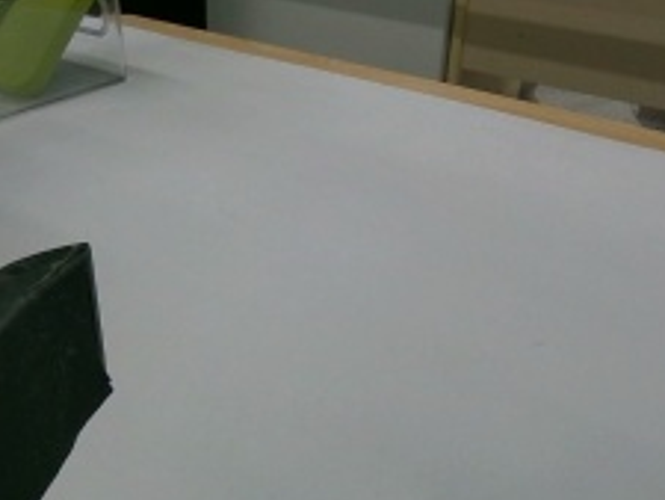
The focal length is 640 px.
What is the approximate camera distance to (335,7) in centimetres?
162.4

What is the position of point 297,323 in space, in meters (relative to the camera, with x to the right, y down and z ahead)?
(-0.014, 0.028, 0.247)

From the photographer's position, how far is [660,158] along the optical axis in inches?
15.05

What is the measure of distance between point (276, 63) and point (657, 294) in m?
0.353

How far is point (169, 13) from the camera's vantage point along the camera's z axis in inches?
63.73

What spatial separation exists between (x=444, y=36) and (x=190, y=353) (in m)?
1.428

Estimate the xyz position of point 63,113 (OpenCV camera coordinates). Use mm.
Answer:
(-176, -89, 418)

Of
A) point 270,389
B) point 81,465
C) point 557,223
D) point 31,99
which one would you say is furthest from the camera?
point 31,99

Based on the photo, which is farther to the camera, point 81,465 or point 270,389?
point 270,389

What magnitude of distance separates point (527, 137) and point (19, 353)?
1.243ft

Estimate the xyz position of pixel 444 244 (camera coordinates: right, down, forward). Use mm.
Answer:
(52, -3, 297)

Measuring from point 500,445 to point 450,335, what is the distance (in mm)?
51

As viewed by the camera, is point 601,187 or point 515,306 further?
point 601,187

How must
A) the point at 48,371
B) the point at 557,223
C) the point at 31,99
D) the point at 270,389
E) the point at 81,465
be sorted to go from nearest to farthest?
the point at 48,371 < the point at 81,465 < the point at 270,389 < the point at 557,223 < the point at 31,99

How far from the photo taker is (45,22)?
1.336 feet

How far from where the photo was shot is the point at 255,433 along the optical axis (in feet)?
0.665

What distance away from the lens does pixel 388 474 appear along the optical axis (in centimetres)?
19.1

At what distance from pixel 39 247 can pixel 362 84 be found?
278 millimetres

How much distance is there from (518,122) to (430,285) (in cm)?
20.4

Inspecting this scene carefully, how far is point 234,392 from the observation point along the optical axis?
21.7 cm

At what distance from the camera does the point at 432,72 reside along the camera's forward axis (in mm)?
1570

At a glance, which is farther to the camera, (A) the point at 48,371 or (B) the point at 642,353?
(B) the point at 642,353

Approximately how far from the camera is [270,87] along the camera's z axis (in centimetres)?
46.9
